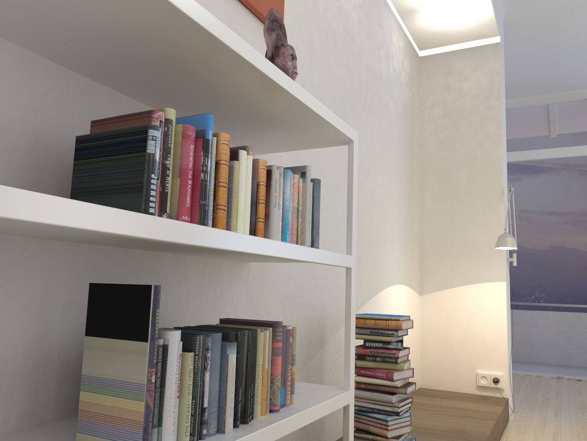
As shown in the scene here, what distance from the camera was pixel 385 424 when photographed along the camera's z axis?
2333mm

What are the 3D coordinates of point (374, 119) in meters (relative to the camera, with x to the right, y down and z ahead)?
(0.56, -0.70, 3.54)

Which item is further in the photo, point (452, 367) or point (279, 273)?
point (452, 367)

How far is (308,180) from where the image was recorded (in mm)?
1664

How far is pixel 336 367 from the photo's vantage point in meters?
2.81

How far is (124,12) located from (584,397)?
559 cm

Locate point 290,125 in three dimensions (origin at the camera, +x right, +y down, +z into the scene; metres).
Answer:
(-0.01, -0.32, 1.71)

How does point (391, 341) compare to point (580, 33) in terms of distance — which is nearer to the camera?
point (391, 341)

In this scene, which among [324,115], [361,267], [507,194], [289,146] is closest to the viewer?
[324,115]

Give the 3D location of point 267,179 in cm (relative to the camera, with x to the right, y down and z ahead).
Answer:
(-7, -12, 143)

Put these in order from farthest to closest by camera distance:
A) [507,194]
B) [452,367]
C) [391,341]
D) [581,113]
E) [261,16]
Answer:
[581,113] > [507,194] > [452,367] > [391,341] > [261,16]

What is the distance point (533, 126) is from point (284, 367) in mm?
7340

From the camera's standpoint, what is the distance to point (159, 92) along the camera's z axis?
1.46m

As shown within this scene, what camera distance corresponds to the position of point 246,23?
2.09 m

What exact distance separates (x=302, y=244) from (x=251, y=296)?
521mm

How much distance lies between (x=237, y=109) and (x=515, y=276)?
36.7ft

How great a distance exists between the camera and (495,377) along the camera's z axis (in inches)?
162

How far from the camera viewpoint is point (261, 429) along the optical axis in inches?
48.7

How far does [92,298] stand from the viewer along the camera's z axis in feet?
3.59

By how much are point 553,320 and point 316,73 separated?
6.20 metres

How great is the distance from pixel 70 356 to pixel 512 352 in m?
7.37

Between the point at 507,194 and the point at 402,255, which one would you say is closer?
the point at 402,255

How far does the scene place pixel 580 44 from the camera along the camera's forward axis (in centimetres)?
528
